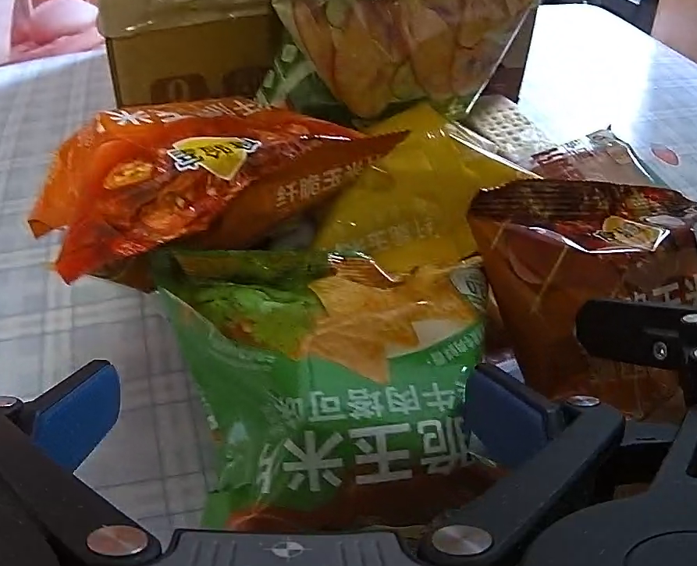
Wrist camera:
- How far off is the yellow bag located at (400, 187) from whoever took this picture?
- Approx. 23.3 centimeters.
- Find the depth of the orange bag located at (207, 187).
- Approx. 18.7 centimeters.
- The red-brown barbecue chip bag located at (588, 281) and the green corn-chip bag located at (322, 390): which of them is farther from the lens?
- The red-brown barbecue chip bag.
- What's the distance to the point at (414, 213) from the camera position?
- Approx. 23.2 centimeters.
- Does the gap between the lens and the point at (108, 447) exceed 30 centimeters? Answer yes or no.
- No.
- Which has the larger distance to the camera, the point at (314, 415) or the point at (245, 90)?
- The point at (245, 90).
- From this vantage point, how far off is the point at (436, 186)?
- Approx. 23.4 centimeters.
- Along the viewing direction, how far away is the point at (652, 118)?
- Approx. 44.0 centimeters.
